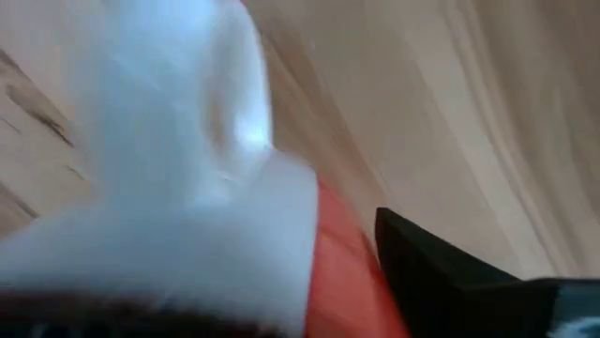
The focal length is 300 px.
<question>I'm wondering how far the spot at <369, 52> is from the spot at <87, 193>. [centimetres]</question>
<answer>Around 14.0 cm, point to point.</answer>
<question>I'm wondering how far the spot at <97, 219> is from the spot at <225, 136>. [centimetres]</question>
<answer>Around 7.6 cm, point to point.</answer>
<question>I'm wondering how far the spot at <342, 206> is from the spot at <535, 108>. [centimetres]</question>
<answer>Around 9.1 cm, point to point.</answer>
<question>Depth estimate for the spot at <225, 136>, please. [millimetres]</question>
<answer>Approximately 130 mm.</answer>
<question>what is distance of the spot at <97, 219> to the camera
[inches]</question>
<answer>That's 5.6 in.</answer>
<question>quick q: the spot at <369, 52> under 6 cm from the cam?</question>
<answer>no</answer>
